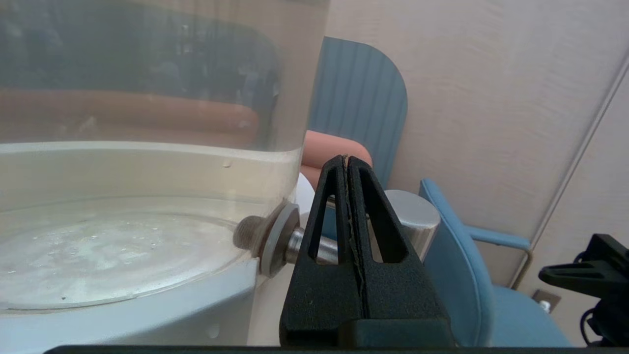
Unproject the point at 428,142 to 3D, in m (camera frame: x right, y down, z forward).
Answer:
(0.351, -0.123, 1.000)

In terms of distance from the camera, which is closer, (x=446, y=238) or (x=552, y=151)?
(x=446, y=238)

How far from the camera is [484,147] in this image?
3.232 ft

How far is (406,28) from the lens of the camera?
88.5 cm

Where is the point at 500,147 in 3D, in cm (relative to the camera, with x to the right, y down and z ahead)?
(56.5, -10.6, 97.9)

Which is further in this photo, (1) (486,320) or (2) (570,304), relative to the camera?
(2) (570,304)

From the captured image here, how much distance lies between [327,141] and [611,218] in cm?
93.1

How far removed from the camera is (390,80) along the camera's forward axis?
3.055 ft

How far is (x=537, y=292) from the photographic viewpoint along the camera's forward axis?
3.822 ft

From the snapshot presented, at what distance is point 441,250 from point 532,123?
538mm

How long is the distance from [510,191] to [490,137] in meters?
0.201

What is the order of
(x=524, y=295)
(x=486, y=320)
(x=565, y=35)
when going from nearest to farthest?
(x=486, y=320), (x=565, y=35), (x=524, y=295)

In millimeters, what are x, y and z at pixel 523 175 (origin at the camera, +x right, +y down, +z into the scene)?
(651, -21, 1004)

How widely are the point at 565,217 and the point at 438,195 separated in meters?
0.572

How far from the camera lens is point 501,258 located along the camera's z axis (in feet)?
3.714

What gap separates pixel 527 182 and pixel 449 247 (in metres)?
0.536

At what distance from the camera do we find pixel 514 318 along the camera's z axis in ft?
3.293

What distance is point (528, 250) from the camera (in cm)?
108.8

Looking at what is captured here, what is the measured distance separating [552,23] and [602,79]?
21.1cm

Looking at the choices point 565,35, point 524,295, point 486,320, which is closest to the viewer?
point 486,320

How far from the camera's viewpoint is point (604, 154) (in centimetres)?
94.6

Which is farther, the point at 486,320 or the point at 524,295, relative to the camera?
the point at 524,295

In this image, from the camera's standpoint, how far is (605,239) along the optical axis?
14.72 inches
